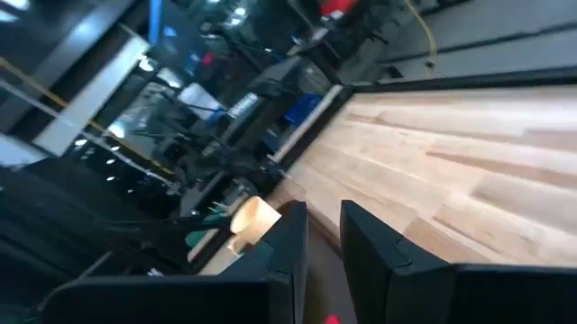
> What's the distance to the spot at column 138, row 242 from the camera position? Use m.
Roughly 0.766 m.
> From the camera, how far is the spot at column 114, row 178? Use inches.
Roughly 132.0 in.
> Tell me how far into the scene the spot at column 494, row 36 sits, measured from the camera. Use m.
Roughly 2.085 m.
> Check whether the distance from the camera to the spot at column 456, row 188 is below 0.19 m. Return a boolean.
False
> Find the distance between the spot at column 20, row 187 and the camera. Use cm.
Roughly 64.4 cm.
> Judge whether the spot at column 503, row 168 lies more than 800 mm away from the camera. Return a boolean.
False
